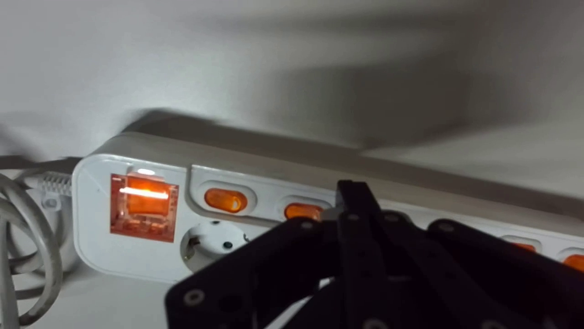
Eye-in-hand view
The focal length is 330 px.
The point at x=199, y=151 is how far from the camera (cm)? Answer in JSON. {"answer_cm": 18.1}
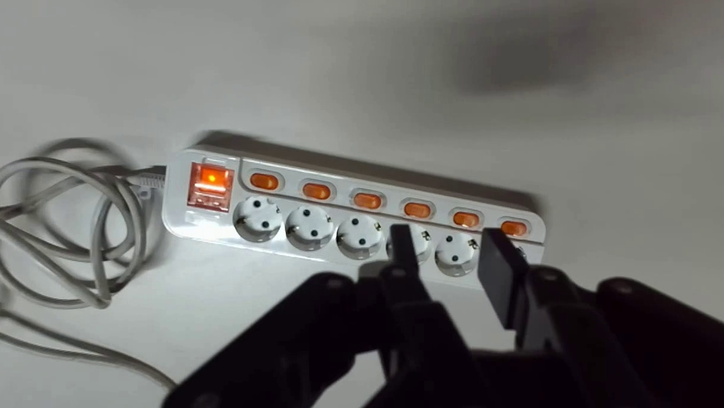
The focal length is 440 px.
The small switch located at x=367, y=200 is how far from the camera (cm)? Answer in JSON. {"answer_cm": 35.9}
